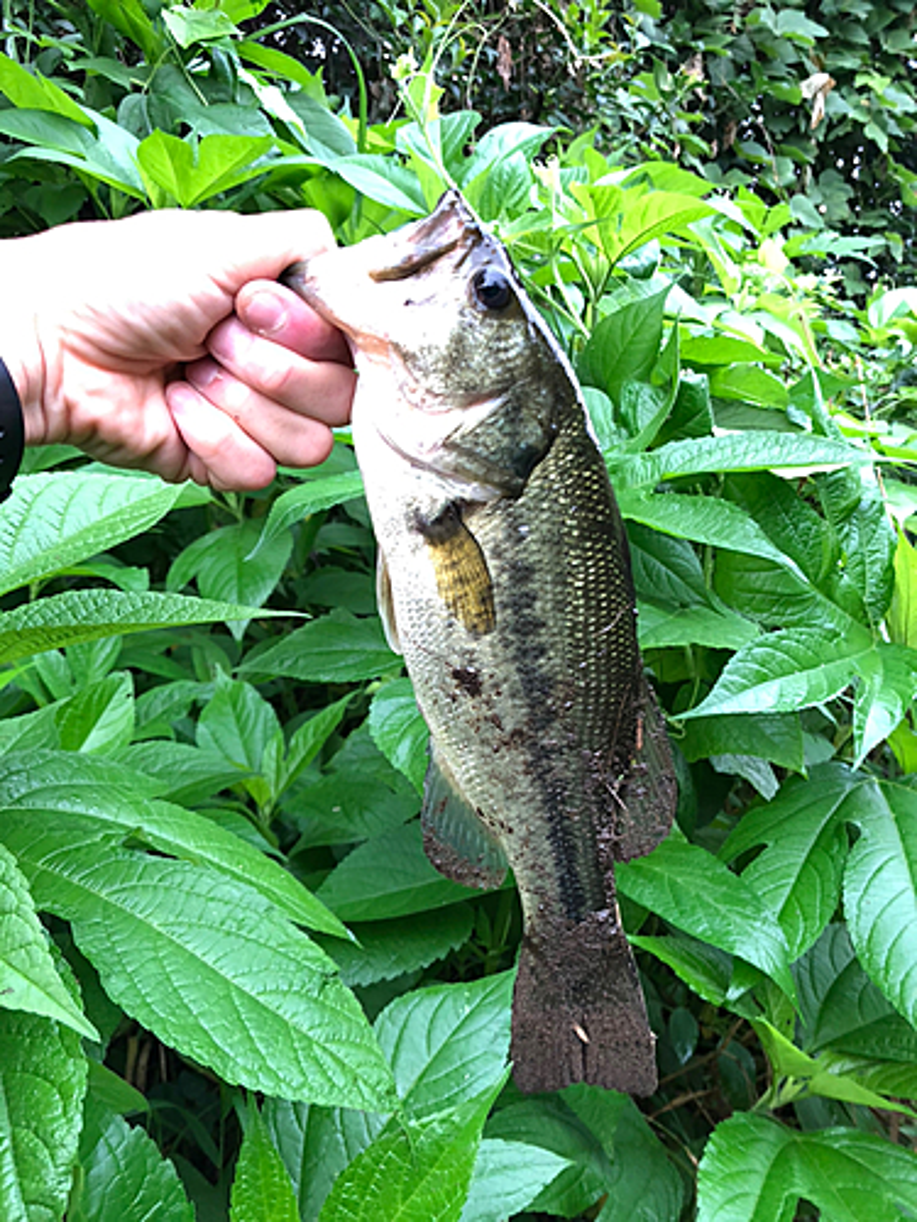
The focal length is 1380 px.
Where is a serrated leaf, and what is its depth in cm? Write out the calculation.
Location: (732, 458)
Endpoints: (612, 468), (869, 455)
Size in the image = √((869 - 612)² + (468 - 455)²) = 257 px
True size ≈ 10.5 cm
Distance = focal length · true size / size in the image = 1380 · 10.5 / 257 = 56.4 cm
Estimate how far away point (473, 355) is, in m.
0.514
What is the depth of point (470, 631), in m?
0.517
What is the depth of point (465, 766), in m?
0.534
